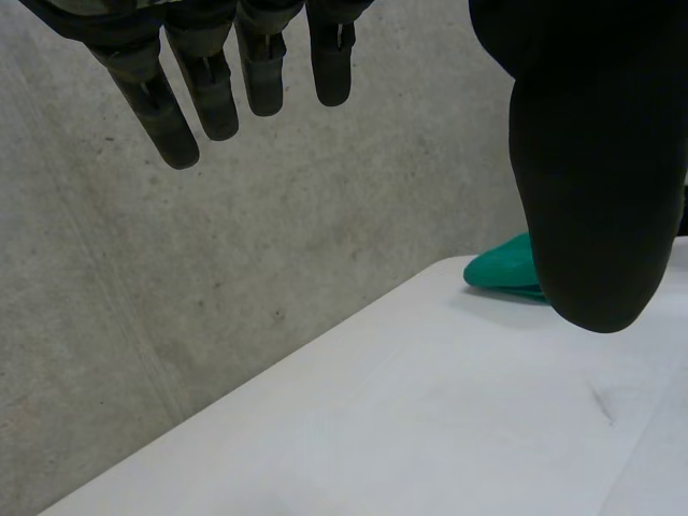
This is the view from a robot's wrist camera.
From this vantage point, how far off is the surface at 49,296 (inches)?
21.7 in
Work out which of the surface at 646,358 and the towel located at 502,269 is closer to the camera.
the surface at 646,358
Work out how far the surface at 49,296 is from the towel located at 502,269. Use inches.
24.9 in
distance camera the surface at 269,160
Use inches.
29.5 in
